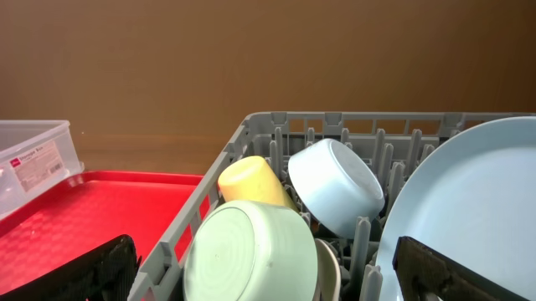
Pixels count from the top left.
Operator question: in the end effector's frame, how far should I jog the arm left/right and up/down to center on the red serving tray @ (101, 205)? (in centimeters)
left: 26.3, down: 18.8
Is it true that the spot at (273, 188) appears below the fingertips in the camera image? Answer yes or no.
No.
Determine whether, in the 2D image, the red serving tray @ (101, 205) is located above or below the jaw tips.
Above.
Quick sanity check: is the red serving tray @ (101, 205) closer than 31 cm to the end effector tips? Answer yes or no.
No.
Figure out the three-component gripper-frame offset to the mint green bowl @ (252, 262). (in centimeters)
left: 0.9, down: 7.4, forward: 6.2
